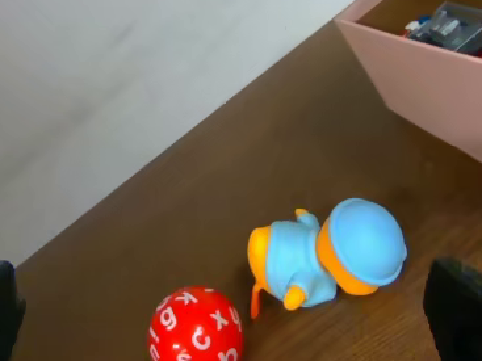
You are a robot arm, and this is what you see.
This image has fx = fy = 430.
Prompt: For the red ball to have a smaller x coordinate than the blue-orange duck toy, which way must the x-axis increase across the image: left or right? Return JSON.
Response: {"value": "right"}

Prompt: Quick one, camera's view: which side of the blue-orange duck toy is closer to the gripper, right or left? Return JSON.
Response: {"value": "left"}

